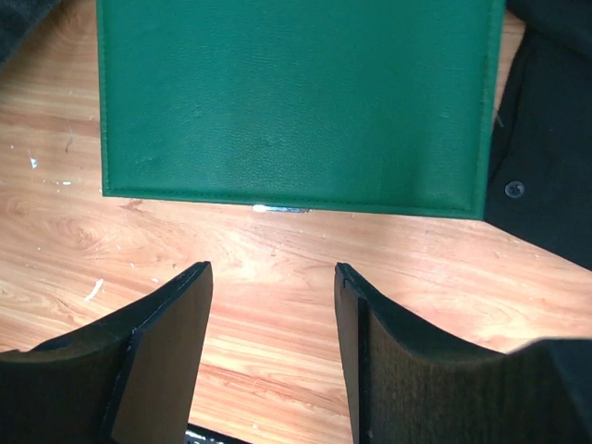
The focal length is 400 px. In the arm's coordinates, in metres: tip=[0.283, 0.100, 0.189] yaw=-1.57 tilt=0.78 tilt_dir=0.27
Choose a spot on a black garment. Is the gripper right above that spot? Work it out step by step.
Black garment: pixel (585, 193)
Where the gripper would land: (336, 218)
Offset right in the image ≈ 0.167 m
Offset up in the image ≈ 0.023 m
Image right, in the arm's axes = (cos(yaw), sin(yaw)) = (cos(-1.57), sin(-1.57)) = (0.001, -1.000)
Image up, in the arm's axes = (-sin(yaw), cos(yaw)) = (1.000, 0.001)
Move = offset right × image right + offset up × image up = 0.167 × (0.001, -1.000) + 0.023 × (1.000, 0.001) = (0.023, -0.167) m
Goal = tip + move = (0.283, 0.100) + (0.023, -0.167) = (0.306, -0.067) m
Length of the move = √(0.023² + (-0.167)²) = 0.169 m
Lined up (within 0.02 m)? 0.169 ≥ 0.02, so no
